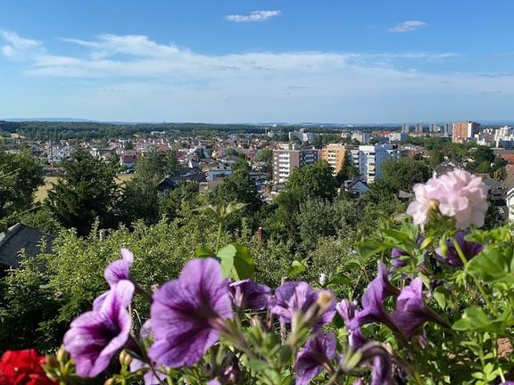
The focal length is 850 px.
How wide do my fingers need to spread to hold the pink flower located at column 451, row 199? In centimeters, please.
approx. 7.4 cm
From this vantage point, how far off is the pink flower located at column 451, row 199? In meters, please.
approx. 0.814 m
